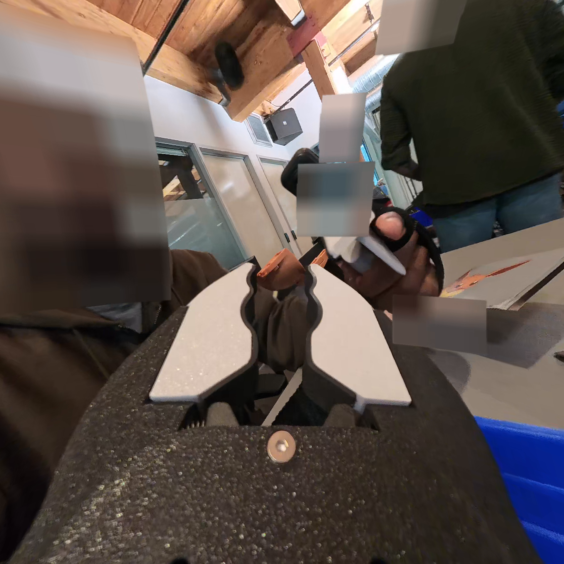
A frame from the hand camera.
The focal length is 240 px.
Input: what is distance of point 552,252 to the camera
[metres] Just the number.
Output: 0.26
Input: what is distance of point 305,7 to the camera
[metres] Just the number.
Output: 2.45
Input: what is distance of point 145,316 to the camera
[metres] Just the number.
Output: 0.36
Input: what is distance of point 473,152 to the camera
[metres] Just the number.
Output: 0.76
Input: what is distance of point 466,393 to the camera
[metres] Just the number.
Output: 0.24
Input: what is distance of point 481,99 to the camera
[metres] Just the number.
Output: 0.72
